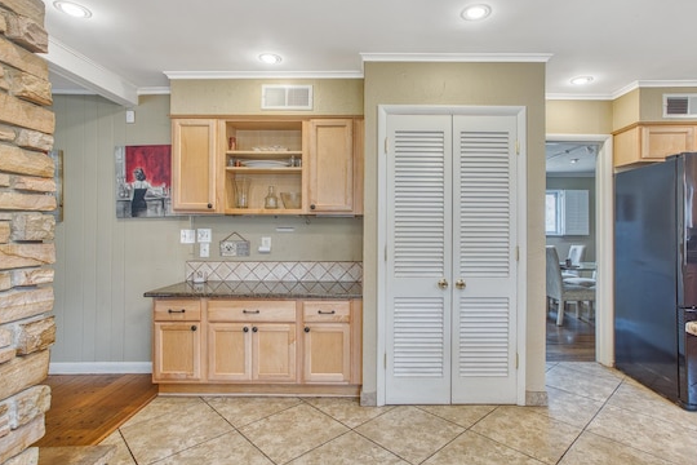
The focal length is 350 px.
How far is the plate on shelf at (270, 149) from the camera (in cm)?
294.9
